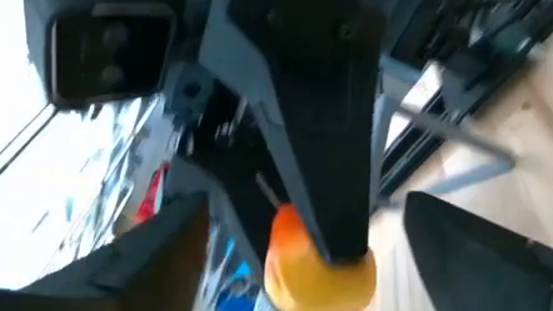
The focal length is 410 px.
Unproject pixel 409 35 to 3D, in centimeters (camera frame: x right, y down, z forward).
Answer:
(14.9, -13.4, 44.8)

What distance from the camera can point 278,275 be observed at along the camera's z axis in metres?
0.113

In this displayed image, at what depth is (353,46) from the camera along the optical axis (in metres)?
0.132

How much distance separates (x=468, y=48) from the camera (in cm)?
46.9

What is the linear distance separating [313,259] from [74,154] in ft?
14.286

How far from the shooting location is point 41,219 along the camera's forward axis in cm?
364.2

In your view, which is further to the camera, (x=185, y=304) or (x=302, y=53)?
(x=302, y=53)

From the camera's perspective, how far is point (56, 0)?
128 mm

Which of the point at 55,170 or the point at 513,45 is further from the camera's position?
the point at 55,170

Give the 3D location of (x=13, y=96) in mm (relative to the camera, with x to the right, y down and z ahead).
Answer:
(-2245, -501, 3389)

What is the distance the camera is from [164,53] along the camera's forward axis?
161 millimetres

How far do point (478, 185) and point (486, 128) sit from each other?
0.074 metres

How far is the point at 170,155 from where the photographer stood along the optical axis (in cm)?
19.0

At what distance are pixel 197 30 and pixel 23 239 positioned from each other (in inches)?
158.67

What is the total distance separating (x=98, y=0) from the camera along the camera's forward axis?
0.133 m

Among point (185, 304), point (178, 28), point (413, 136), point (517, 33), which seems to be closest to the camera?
point (185, 304)

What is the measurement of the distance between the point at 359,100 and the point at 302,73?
21mm
